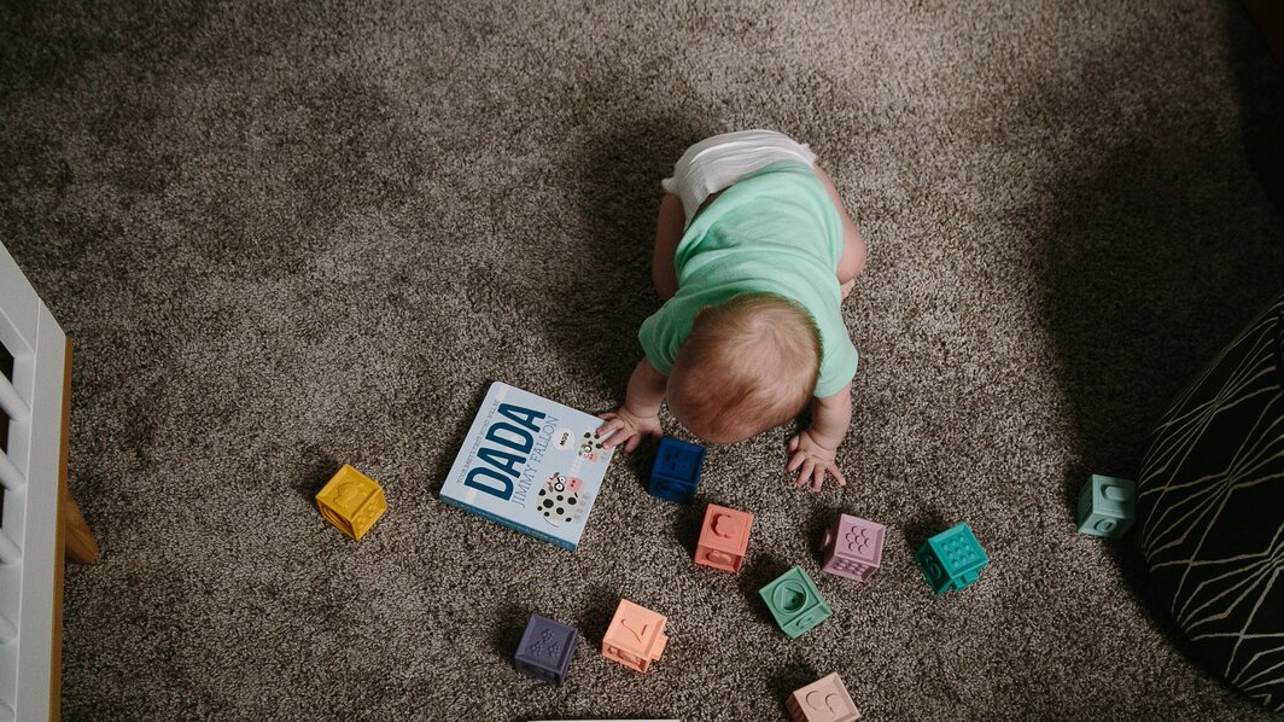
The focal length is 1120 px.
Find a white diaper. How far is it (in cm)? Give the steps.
Position in the image: (728, 164)
Edges: (663, 187), (805, 145)
Size in pixels = sqrt((805 - 663)**2 + (187 - 145)**2) = 148 px
Physical size ~ 16.0 cm
Distance = focal length * physical size / size in pixels = 1120 * 16.0 / 148 = 121.1 cm
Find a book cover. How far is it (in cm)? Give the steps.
Position in the image: (530, 465)
Edges: (467, 435), (595, 500)
Size in pixels = sqrt((595 - 467)**2 + (500 - 435)**2) = 144 px
Physical size ~ 15.4 cm
Distance = focal length * physical size / size in pixels = 1120 * 15.4 / 144 = 119.8 cm
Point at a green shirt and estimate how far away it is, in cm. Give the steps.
Position in the image: (759, 260)
Edges: (641, 335), (841, 219)
Size in pixels = sqrt((841 - 641)**2 + (335 - 219)**2) = 231 px
Physical size ~ 23.0 cm
Distance = focal length * physical size / size in pixels = 1120 * 23.0 / 231 = 111.5 cm
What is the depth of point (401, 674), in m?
1.134
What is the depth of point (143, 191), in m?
1.351
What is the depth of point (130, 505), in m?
1.189
